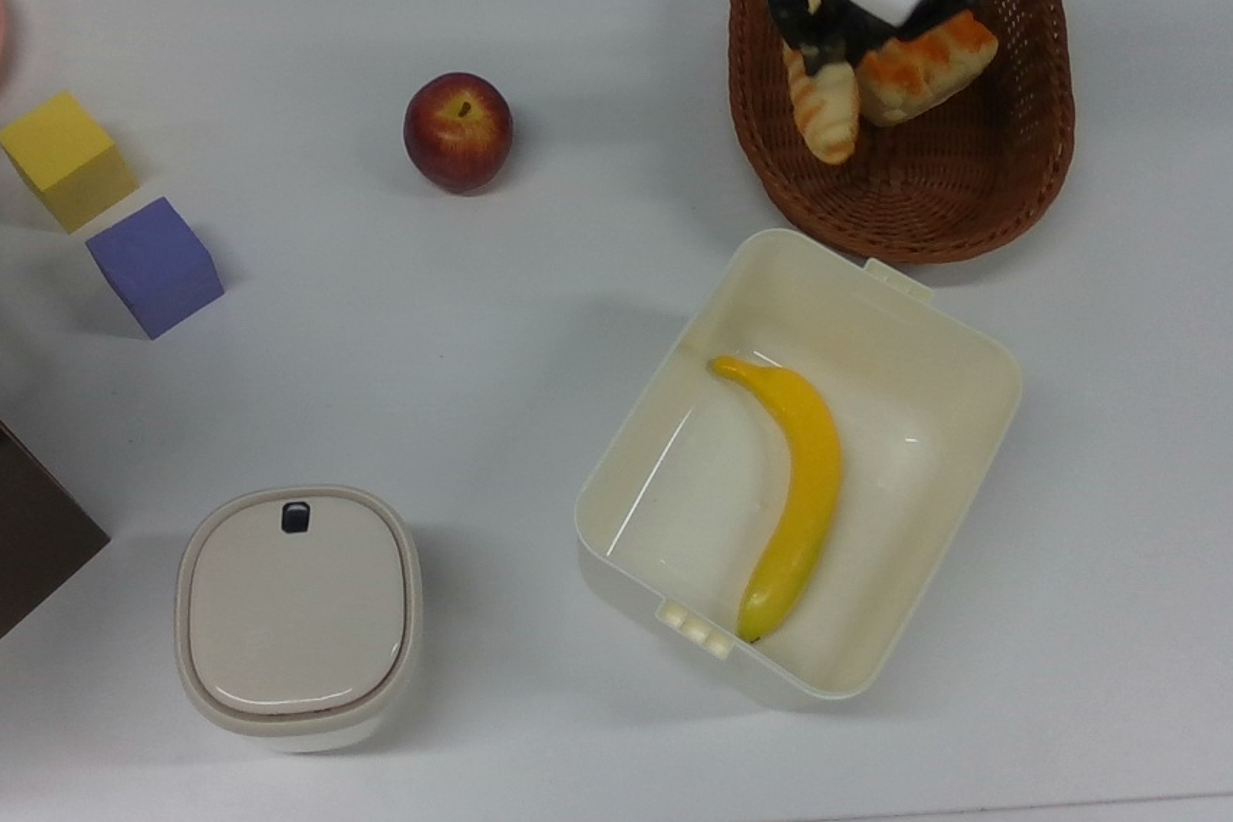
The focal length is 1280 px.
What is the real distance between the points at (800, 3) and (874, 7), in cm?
12.9
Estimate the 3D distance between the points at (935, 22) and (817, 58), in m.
0.08
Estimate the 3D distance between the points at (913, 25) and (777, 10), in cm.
10.2
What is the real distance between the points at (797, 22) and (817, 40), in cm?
3.7
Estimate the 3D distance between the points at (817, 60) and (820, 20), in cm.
3.1
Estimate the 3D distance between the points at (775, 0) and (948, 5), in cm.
10.9
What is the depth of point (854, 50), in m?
0.84
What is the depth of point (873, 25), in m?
0.81
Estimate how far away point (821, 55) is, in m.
0.83
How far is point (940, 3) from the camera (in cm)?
78.6
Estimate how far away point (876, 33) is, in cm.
80.4
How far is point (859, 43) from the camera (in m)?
0.83
